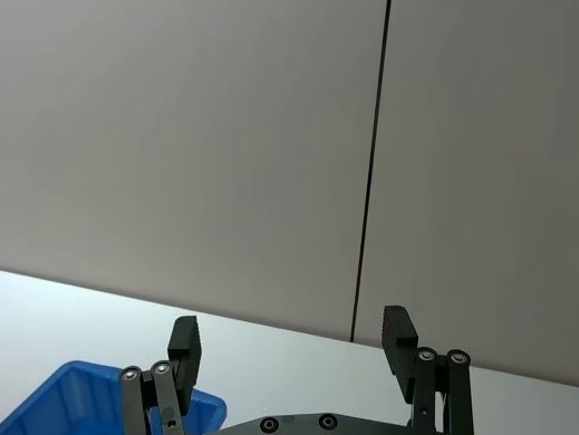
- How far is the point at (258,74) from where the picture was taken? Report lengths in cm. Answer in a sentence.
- The camera is separated from the point at (258,74) by 49.5 centimetres.
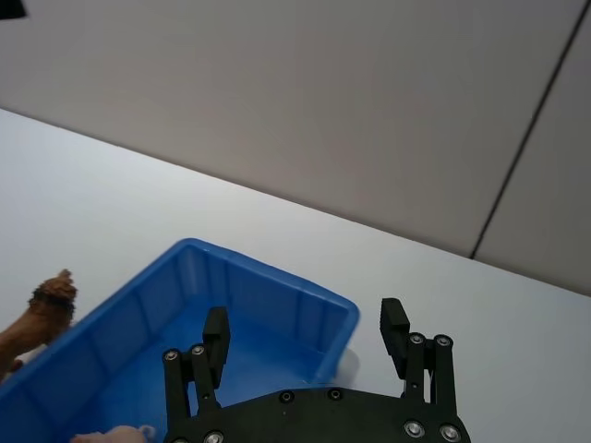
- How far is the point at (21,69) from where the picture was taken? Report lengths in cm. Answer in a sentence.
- The camera is separated from the point at (21,69) by 65.8 centimetres.
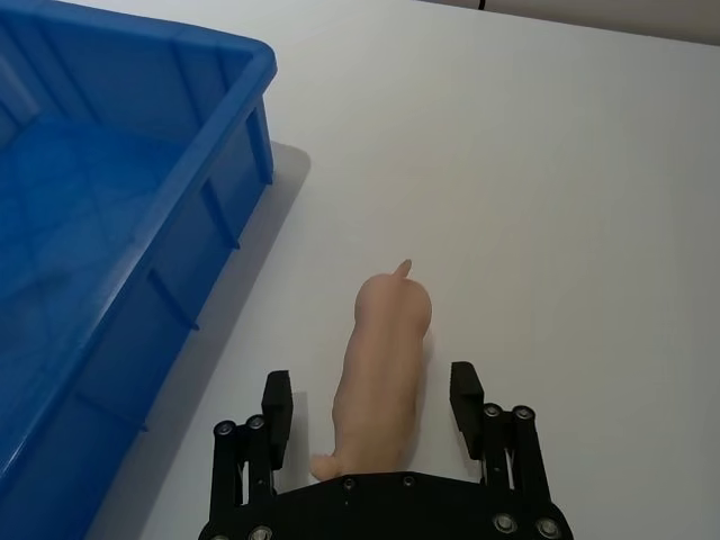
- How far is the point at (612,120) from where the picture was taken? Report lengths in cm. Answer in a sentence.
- The camera is separated from the point at (612,120) by 29.4 centimetres.
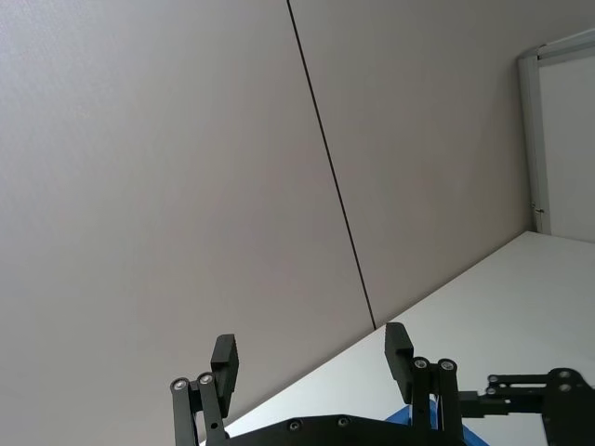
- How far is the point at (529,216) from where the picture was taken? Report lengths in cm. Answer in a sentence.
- The camera is separated from the point at (529,216) by 78.0 centimetres.
